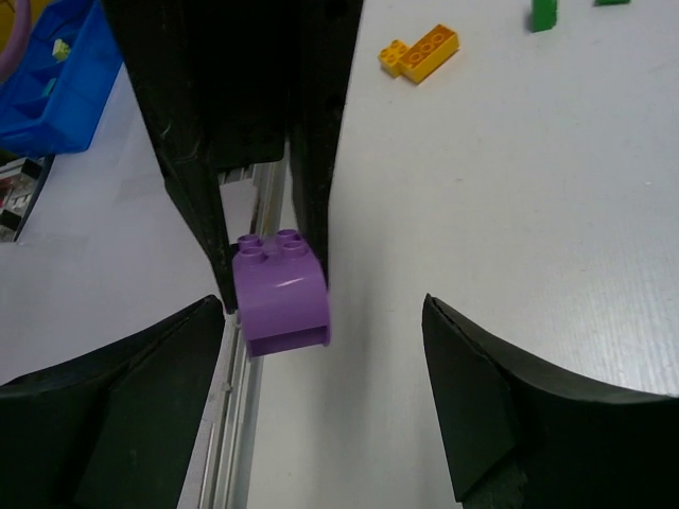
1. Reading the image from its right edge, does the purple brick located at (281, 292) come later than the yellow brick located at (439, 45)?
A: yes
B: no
A
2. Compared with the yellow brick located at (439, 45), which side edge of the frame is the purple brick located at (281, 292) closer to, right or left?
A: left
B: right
A
